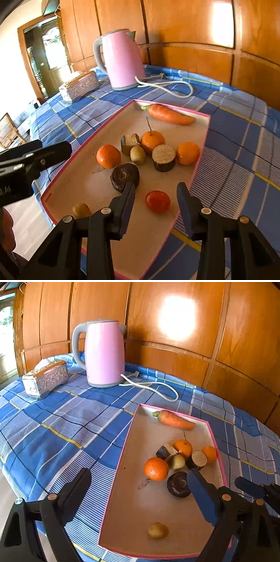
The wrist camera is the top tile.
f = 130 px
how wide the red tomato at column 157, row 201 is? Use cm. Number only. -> 3.2
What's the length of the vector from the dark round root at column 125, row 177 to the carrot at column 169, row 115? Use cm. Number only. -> 16.1
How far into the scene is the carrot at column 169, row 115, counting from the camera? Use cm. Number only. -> 26.9
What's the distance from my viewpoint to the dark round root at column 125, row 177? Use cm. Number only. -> 17.3
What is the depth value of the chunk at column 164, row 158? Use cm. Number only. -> 18.9
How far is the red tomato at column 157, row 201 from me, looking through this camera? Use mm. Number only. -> 152
